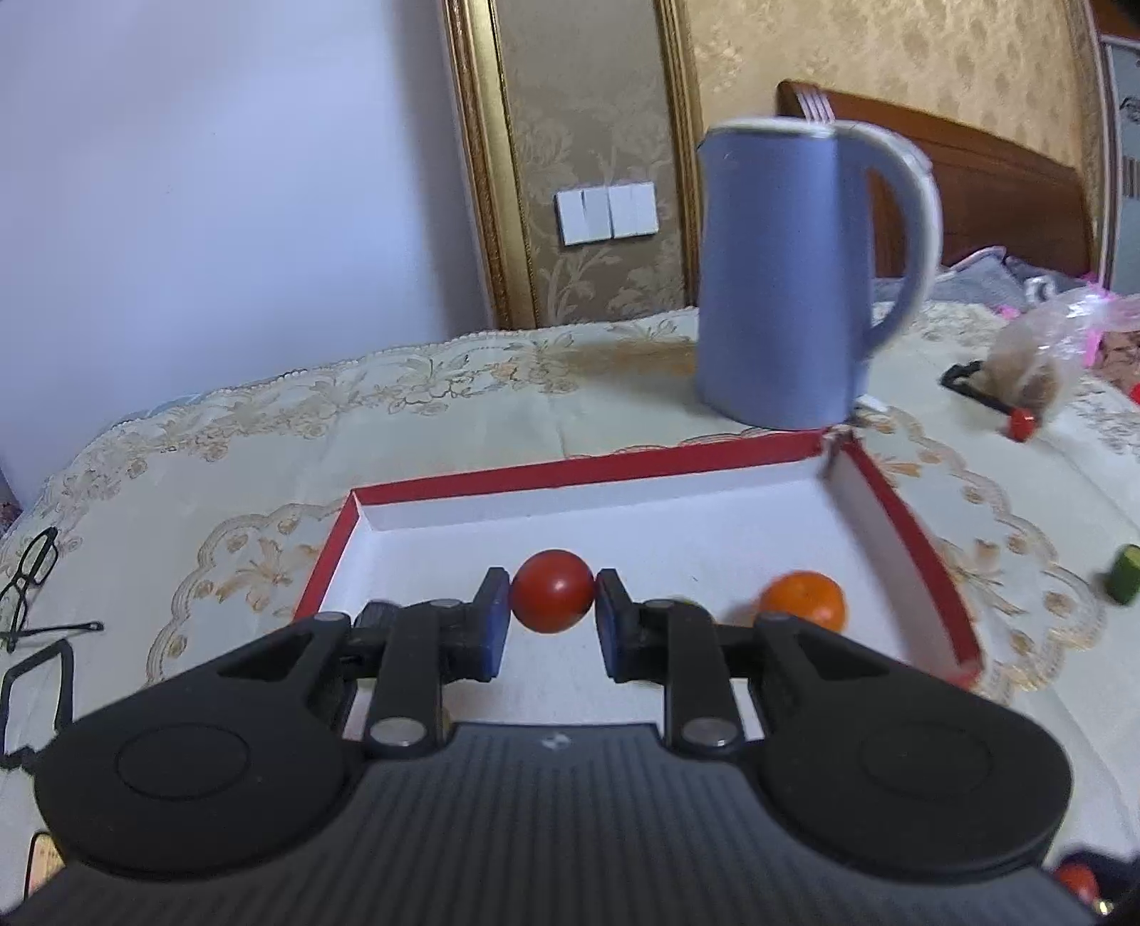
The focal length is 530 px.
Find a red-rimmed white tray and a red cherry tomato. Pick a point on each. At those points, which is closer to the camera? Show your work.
Red-rimmed white tray: pixel (698, 522), depth ≈ 30.7 cm
Red cherry tomato: pixel (552, 590), depth ≈ 13.3 cm
Depths: 13.3 < 30.7
Answer: red cherry tomato
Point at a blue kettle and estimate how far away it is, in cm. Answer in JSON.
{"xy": [785, 342], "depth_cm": 35.6}
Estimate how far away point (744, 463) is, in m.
0.32
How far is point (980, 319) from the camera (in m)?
0.55
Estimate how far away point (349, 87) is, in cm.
68.7
